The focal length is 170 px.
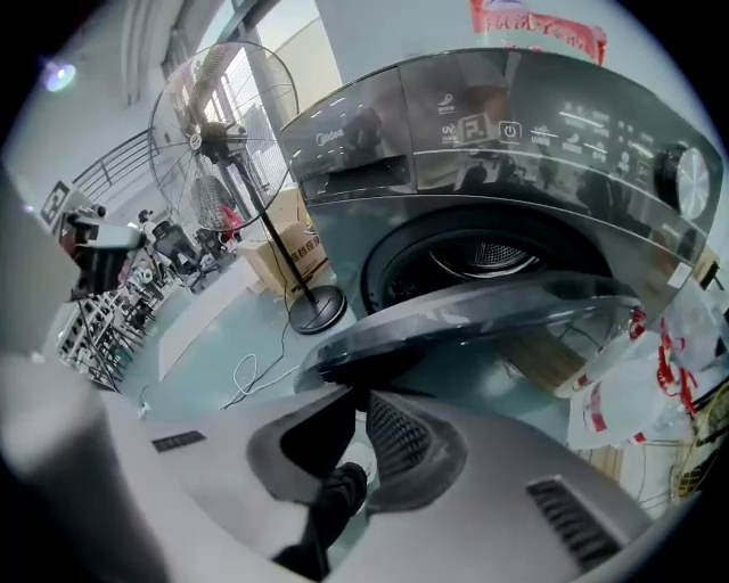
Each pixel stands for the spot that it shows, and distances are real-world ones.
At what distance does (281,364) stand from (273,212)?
1.10m

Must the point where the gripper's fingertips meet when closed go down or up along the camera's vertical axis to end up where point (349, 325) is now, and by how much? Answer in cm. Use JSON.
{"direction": "down", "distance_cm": 11.0}

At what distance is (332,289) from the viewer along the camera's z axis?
3.799 feet

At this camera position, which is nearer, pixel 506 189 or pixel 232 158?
pixel 506 189

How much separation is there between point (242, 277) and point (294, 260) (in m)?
1.16

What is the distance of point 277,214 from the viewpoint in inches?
45.58

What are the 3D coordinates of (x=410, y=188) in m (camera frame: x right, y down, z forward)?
(0.049, -0.114, 0.160)

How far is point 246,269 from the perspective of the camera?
1938 mm

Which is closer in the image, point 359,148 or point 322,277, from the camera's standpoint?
point 359,148

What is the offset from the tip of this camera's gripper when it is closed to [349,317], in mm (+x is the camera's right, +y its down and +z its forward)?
(-85, 68, 917)

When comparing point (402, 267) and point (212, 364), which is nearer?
point (402, 267)

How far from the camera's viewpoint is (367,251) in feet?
0.87

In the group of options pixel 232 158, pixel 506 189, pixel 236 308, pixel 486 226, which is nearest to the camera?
pixel 506 189

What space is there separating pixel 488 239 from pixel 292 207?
1.31 meters

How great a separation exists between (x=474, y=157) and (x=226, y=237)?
3.31 m

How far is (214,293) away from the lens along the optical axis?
178.7 centimetres

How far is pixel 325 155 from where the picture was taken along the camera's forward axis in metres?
0.18

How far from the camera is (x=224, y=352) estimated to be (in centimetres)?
104.3

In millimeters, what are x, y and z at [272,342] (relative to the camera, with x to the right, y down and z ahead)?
(-591, 292, 1017)

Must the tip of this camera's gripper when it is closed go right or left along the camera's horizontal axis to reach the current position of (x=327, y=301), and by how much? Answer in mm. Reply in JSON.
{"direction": "left", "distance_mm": 232}

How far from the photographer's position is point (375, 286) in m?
0.34

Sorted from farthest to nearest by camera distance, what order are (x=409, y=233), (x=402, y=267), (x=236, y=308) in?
(x=236, y=308) → (x=402, y=267) → (x=409, y=233)

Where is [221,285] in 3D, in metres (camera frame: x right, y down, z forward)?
(-1.879, -0.156, 1.881)

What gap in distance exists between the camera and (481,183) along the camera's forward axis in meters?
0.12

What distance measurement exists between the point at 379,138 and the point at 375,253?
0.16m

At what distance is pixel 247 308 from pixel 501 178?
1706 mm

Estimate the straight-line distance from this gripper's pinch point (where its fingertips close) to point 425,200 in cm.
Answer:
17.8
